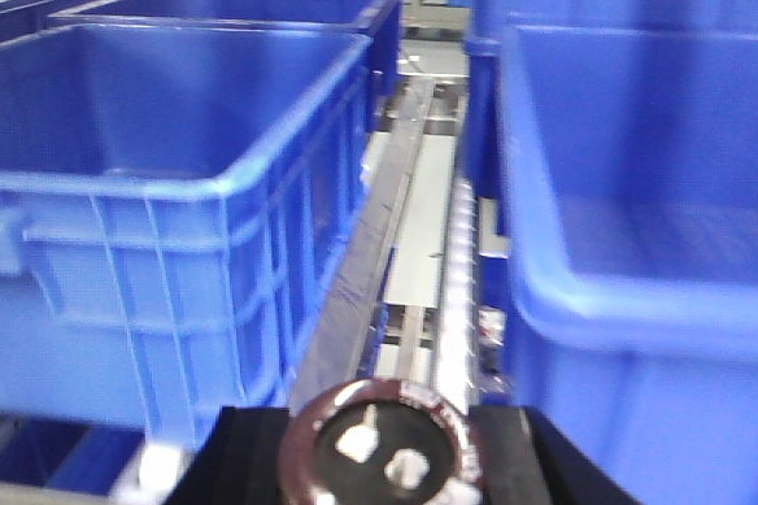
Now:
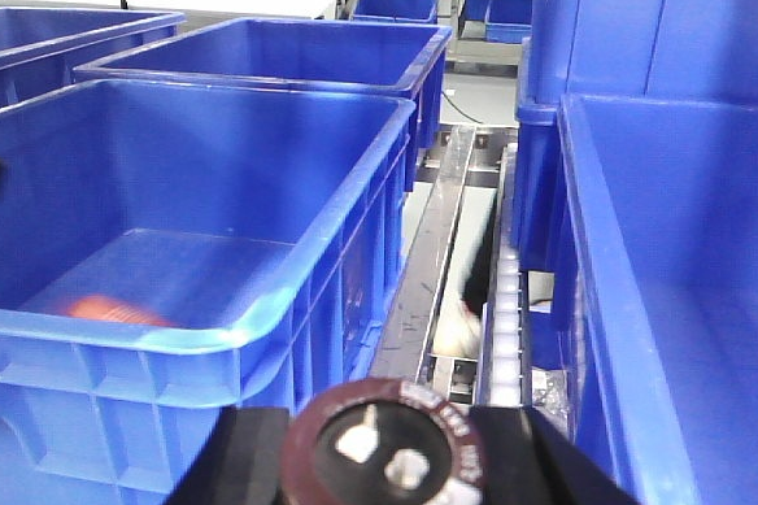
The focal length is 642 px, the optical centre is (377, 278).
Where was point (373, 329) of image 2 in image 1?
[338, 241]
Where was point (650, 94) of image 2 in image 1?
[578, 23]
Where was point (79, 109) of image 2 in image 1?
[58, 51]
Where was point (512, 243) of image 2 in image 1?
[466, 174]
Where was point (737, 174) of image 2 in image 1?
[656, 95]
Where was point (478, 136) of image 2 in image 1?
[436, 87]
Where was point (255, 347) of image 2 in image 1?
[238, 205]
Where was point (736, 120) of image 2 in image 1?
[655, 45]
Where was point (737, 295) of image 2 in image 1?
[660, 205]
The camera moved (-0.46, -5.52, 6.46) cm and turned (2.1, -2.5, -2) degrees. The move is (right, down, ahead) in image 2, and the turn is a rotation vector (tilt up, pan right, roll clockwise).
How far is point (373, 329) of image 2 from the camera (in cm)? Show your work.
Same point in image 1: (338, 241)
Lens distortion: small
Without the rotation = (338, 241) rotated by (-2.1, 2.5, 2) degrees = (367, 264)
Shift in y = 264 - 329 = -65 px
Pixels from centre = 264 - 278 = -14 px
Depth = (focal length × move down - pixels from centre × move ahead) / shift = (642 × (-5.52) - (-14) × 6.46) / (-65) = (-3543.84 - (-90.44)) / (-65) = -3453.4 / (-65) = 53.1 cm
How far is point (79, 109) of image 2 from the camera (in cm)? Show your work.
Same point in image 1: (58, 51)
Lens distortion: small
Without the rotation = (58, 51) rotated by (-2.1, 2.5, 2) degrees = (103, 71)
Shift in y = 71 - 109 = -38 px
Pixels from centre = 71 - 278 = -207 px
Depth = (focal length × move down - pixels from centre × move ahead) / shift = (642 × (-5.52) - (-207) × 6.46) / (-38) = (-3543.84 - (-1337.22)) / (-38) = -2206.62 / (-38) = 58.1 cm
